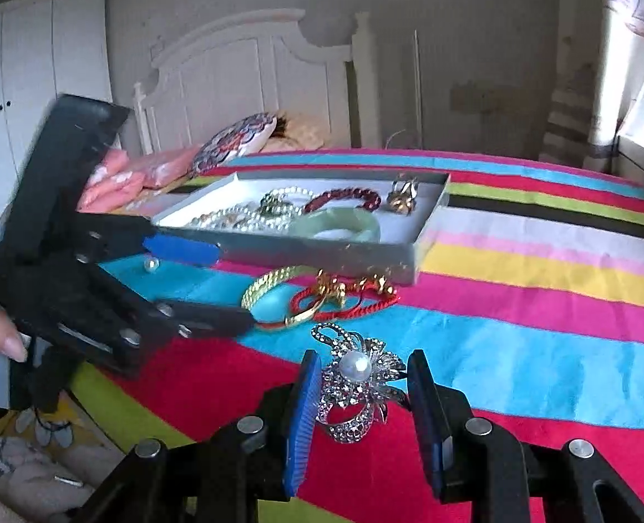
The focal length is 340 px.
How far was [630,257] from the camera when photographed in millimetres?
213

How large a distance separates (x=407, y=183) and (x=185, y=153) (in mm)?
1473

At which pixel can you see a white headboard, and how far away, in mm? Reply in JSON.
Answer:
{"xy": [250, 72], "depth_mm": 1350}

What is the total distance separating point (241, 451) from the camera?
6.7 cm

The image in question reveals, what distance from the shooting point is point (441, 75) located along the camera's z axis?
1.026m

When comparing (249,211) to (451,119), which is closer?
(249,211)

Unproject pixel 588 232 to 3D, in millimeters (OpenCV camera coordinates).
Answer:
(259, -33, 261)

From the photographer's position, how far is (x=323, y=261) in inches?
9.79

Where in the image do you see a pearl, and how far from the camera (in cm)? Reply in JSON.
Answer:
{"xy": [355, 364], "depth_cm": 12.2}

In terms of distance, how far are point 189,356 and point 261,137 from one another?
1.035m

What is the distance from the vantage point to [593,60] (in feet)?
1.715

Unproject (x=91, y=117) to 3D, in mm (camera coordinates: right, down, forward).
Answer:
(-100, -62, 113)

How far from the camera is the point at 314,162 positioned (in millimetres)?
586

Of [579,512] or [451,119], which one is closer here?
[579,512]

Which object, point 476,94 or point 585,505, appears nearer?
point 585,505

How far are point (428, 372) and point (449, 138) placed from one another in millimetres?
1211

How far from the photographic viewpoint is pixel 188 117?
5.422ft

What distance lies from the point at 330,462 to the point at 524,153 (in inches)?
48.14

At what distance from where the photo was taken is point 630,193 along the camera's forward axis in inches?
13.55
